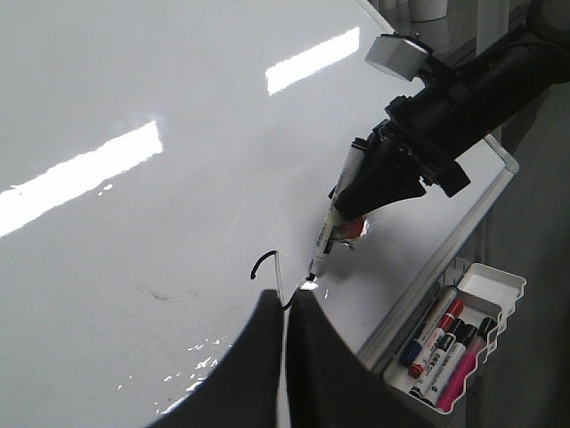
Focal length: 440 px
* **range to pixel 33,309:** 29.2 cm.
* **distance camera to the white tray at pixel 499,281:** 70.6 cm.
* **the stroke at pixel 258,265 camera depth:** 38.2 cm.
